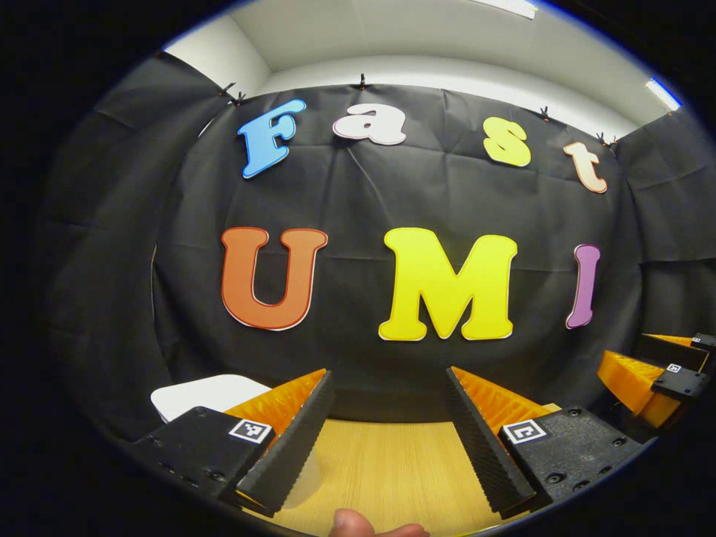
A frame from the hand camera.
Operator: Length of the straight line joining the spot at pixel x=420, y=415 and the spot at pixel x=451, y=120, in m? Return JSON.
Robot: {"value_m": 1.000}
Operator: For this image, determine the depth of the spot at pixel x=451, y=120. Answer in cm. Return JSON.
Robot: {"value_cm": 56.8}
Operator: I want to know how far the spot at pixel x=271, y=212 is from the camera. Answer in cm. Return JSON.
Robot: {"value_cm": 60.3}
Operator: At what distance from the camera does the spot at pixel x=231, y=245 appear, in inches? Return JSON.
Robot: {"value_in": 23.1}
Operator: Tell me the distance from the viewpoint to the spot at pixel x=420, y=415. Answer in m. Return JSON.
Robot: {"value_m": 0.523}
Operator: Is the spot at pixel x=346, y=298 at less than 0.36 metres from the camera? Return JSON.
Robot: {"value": false}
